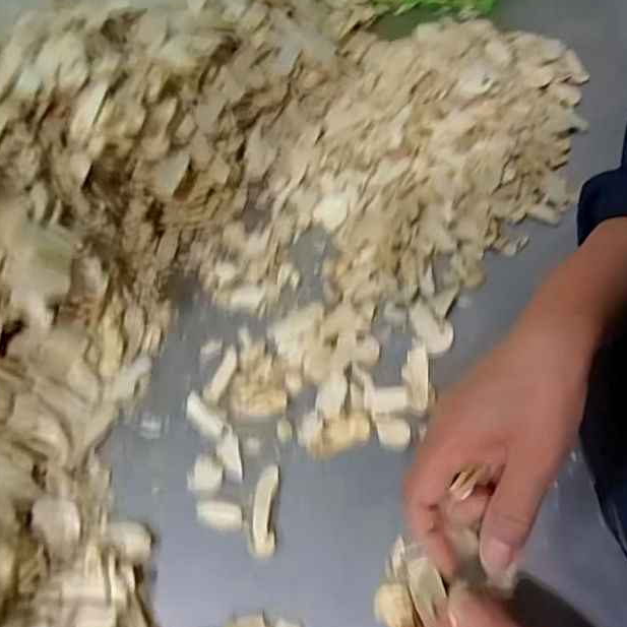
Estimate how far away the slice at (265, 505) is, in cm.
39.3
